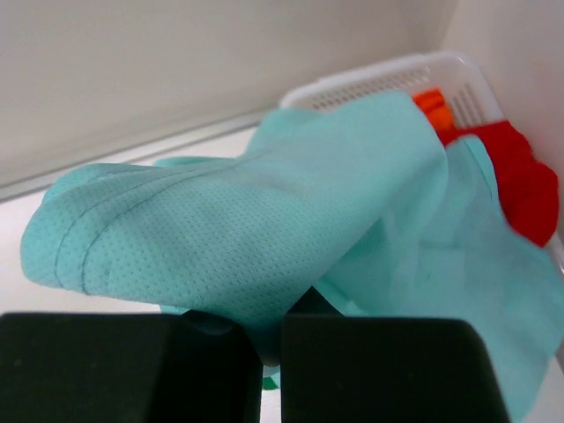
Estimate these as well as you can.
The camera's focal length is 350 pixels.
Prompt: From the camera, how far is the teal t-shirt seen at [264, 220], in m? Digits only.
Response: 0.104

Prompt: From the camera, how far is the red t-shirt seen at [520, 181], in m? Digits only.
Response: 0.390

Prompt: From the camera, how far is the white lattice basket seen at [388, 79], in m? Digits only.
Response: 0.469

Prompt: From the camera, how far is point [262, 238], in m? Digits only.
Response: 0.099

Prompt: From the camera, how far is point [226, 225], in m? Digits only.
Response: 0.099

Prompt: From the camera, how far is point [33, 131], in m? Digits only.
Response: 0.499

